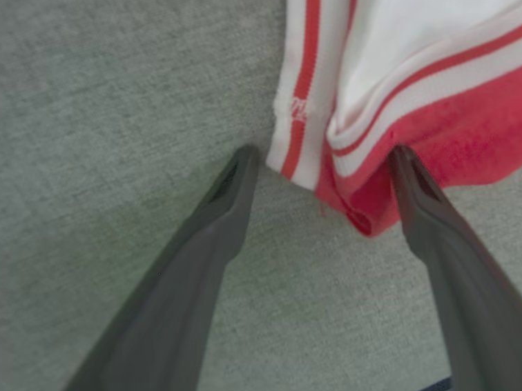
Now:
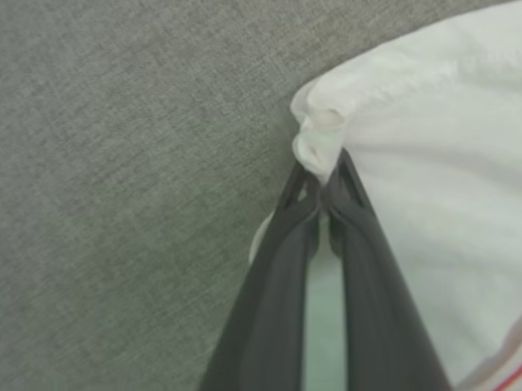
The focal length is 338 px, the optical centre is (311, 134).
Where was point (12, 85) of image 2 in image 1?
out of view
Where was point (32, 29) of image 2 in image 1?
out of view
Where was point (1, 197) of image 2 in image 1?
out of view
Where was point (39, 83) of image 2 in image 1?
out of view
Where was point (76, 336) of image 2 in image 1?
out of view
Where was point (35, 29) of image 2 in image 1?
out of view
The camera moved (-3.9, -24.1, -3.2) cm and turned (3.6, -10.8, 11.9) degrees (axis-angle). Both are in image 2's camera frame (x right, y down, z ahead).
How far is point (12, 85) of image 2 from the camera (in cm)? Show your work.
In image 1: out of view, so can't triangulate
Depth ≈ 8.9 cm
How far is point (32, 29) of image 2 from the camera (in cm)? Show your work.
In image 1: out of view, so can't triangulate
Depth ≈ 8.9 cm
